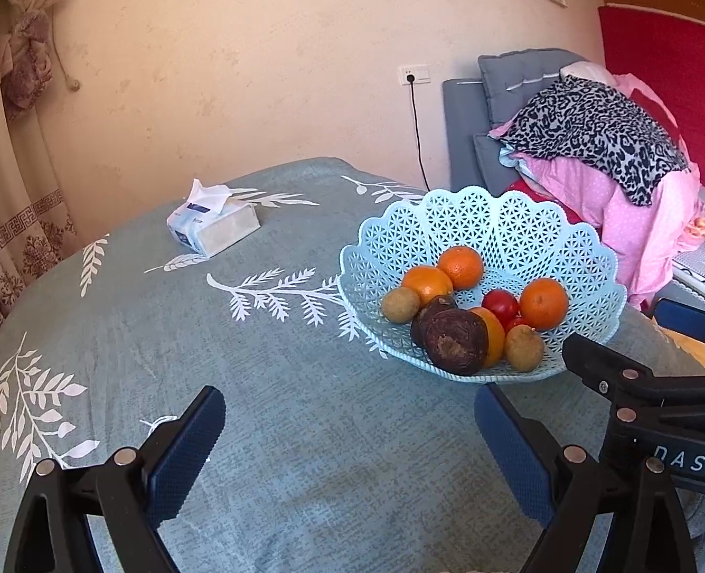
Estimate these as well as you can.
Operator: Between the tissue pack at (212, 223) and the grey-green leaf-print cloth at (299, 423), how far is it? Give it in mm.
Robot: Around 289 millimetres, point to point.
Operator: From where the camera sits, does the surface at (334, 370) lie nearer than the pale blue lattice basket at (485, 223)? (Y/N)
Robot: Y
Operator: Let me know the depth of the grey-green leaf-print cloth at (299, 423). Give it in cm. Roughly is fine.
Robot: I'd estimate 19 centimetres.
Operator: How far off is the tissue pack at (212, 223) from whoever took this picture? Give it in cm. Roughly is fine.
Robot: Roughly 38 centimetres from the viewpoint.
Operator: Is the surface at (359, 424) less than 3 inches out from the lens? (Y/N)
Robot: N
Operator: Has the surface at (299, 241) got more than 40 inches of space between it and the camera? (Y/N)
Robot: N
